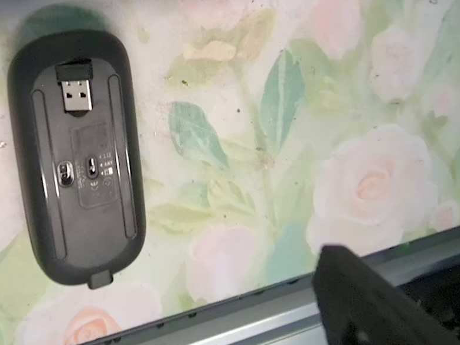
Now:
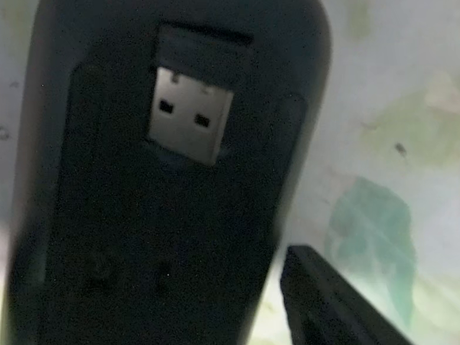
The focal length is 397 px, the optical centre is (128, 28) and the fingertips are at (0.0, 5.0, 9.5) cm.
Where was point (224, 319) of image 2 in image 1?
[127, 181]
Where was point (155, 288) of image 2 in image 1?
[90, 174]
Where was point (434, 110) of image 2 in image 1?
[190, 60]
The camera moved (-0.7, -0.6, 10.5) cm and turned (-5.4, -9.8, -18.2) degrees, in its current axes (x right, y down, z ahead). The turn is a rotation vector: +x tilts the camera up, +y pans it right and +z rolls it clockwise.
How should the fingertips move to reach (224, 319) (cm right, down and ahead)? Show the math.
In image 1: (127, 181)
Lens distortion: small
Corrected for the turn = (127, 181) rotated by (5.4, 9.8, 18.2) degrees = (152, 143)
Disparity in y = 143 - 319 = -176 px
Pixels from centre = 143 - 28 = 115 px
Depth = (focal length × move down - pixels from centre × move ahead) / disparity = (397 × (-0.6) - 115 × 10.5) / (-176) = (-238.2 - 1207.5) / (-176) = -1445.7 / (-176) = 8.2 cm
Right of the camera ≈ 2.0 cm
Down from the camera ≈ 5.6 cm
Offset = (right, down, depth) - fingertips = (2.0, 5.6, 8.2) - (0.0, 5.0, 9.5) = (2.0, 0.6, -1.3) cm
Between the fingers? yes
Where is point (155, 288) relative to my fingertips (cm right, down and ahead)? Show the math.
In image 1: (90, 174)
Lens distortion: small
Corrected for the turn = (90, 174) rotated by (5.4, 9.8, 18.2) degrees = (121, 124)
Disparity in y = 124 - 288 = -164 px
Pixels from centre = 124 - 28 = 96 px
Depth = (focal length × move down - pixels from centre × move ahead) / disparity = (397 × (-0.6) - 96 × 10.5) / (-164) = (-238.2 - 1008) / (-164) = -1246.2 / (-164) = 7.6 cm
Right of the camera ≈ 0.5 cm
Down from the camera ≈ 4.6 cm
Offset = (right, down, depth) - fingertips = (0.5, 4.6, 7.6) - (0.0, 5.0, 9.5) = (0.5, -0.4, -1.9) cm
Between the fingers? maybe
